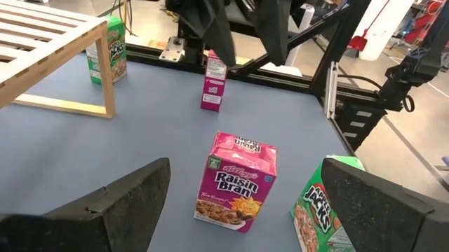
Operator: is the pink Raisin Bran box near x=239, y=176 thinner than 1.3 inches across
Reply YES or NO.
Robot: NO
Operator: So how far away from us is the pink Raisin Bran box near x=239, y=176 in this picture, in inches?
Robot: Its depth is about 9.1 inches.
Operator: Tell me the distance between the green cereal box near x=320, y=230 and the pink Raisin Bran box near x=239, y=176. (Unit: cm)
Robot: approx 11.9 centimetres
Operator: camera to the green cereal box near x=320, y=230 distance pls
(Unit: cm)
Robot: Its depth is about 25.7 centimetres.
